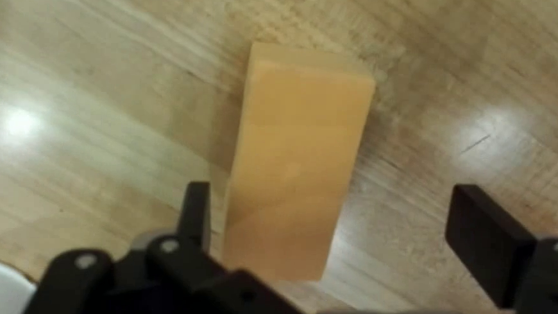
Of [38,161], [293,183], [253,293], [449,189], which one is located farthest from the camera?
[449,189]

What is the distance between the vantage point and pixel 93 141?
0.588 feet

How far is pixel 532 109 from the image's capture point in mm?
194

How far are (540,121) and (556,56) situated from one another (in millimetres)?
26

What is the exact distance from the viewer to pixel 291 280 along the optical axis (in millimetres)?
164

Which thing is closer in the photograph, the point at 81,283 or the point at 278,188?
the point at 81,283

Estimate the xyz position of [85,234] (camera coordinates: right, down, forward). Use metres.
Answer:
(-0.082, 0.033, 0.195)

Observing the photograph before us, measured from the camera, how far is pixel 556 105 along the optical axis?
195mm

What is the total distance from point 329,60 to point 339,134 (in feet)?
0.091

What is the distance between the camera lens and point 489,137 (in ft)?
0.646

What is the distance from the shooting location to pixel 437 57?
0.182 m

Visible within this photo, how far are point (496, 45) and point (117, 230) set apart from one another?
167 millimetres

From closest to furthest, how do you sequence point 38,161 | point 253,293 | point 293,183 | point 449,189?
point 253,293, point 293,183, point 38,161, point 449,189

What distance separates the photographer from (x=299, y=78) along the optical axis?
0.446 feet

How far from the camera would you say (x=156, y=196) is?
7.50 inches

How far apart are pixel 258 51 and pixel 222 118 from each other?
37 millimetres

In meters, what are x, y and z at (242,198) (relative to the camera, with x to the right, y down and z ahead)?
(-0.012, 0.013, 0.150)

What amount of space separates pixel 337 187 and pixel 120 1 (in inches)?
3.89

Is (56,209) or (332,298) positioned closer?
(56,209)

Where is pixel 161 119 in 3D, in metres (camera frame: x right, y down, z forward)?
(-0.045, -0.015, 0.178)

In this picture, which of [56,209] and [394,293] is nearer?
[56,209]

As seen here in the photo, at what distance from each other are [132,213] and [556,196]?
7.06 inches

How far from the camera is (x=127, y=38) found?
0.545 feet
